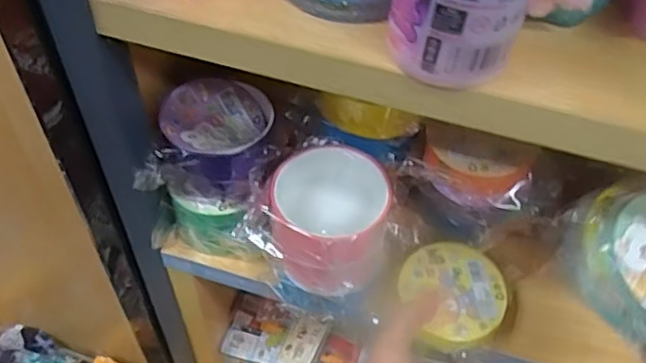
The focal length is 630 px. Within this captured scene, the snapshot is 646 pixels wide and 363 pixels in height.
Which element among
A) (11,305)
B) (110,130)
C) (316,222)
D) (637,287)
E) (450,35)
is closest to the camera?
(450,35)

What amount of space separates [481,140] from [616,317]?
15.4 cm

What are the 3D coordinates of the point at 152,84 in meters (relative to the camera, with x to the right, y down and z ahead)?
(-0.131, -0.074, 0.485)

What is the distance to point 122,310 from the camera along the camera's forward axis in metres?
0.719

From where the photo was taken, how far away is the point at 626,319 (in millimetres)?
366

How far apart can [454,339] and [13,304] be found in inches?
24.26

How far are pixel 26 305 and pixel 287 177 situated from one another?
1.728 ft

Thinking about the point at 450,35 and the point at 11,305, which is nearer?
the point at 450,35

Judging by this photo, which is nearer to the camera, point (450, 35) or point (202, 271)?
point (450, 35)

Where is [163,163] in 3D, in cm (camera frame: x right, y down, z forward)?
(-11.9, -1.4, 47.1)

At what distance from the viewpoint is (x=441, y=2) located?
274mm

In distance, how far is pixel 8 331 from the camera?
0.791 metres

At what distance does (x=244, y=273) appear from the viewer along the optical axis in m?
0.543

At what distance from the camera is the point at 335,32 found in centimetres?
33.6

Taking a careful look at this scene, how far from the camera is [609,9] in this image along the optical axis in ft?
1.146

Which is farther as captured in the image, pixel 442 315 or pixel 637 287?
pixel 442 315

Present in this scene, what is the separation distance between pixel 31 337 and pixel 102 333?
0.339 feet

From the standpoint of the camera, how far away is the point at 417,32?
0.961 feet

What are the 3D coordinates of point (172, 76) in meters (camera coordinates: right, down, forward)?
(-0.123, -0.086, 0.514)

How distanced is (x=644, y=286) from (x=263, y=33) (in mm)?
253

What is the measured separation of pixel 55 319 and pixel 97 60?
1.763 ft

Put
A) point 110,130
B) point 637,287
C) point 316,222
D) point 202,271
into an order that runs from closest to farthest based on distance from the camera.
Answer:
point 637,287
point 110,130
point 316,222
point 202,271

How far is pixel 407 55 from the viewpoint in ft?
1.011
